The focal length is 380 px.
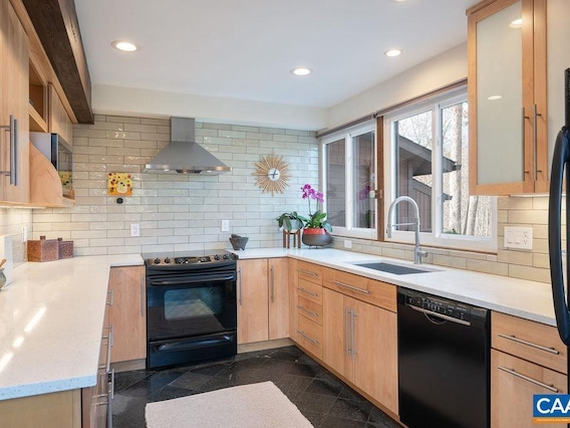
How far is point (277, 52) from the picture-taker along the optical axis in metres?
2.66

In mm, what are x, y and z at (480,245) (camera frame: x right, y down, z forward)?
(1250, 202, 2476)

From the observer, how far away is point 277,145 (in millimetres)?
4199

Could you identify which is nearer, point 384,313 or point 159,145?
point 384,313

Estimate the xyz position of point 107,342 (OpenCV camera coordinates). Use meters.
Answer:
(-0.86, 0.62, 1.86)

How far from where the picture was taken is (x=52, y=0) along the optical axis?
1490 millimetres

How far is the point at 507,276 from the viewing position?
2227 mm

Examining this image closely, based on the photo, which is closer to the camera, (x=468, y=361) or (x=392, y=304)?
(x=468, y=361)

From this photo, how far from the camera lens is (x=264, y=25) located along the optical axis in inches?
89.0

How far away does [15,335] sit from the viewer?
4.05 ft

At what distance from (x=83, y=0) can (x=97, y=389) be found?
1838mm

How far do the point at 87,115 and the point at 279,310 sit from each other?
236cm

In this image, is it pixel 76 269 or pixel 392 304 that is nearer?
pixel 392 304

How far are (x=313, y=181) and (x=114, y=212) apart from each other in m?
2.11

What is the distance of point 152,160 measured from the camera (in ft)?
11.5

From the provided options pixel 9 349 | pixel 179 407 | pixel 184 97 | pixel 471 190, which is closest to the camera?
pixel 9 349

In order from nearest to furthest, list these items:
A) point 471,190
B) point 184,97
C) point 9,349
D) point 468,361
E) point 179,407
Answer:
1. point 9,349
2. point 468,361
3. point 471,190
4. point 179,407
5. point 184,97

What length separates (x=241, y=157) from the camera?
404 cm

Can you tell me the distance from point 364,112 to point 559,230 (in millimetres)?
2662

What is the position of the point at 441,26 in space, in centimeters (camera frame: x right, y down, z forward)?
(92, -111, 229)

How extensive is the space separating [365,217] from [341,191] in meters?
0.52

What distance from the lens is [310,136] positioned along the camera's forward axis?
4.36 meters

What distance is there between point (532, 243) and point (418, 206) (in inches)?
40.8
